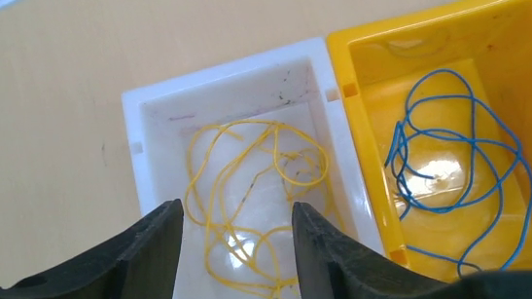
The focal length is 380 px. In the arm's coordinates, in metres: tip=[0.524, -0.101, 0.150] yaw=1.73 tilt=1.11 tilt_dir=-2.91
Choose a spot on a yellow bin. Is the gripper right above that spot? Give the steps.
Yellow bin: at (498, 37)
Where the gripper would land: (270, 227)
Error right in the picture ≈ 0.146 m
Error up in the picture ≈ 0.110 m
Picture right, in the arm's axes = (cos(yaw), sin(yaw)) = (cos(1.73), sin(1.73)) = (-0.159, 0.987)
Picture up, in the arm's axes = (-sin(yaw), cos(yaw)) = (-0.987, -0.159)
Move = error right × picture right + error up × picture up = 0.146 × (-0.159, 0.987) + 0.110 × (-0.987, -0.159) = (-0.132, 0.127) m
Target = tip + move = (0.524, -0.101) + (-0.132, 0.127) = (0.392, 0.026) m
Distance to move = √((-0.132)² + 0.127²) = 0.183 m
Lined up (within 0.02 m)? 0.183 ≥ 0.02, so no
